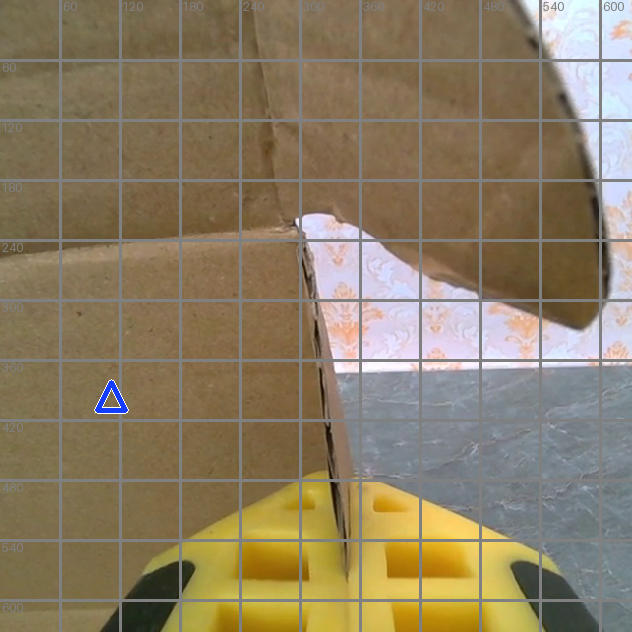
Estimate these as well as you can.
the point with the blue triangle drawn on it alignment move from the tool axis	left: 47 millimetres, then up: 14 millimetres
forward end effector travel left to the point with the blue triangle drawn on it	13 millimetres
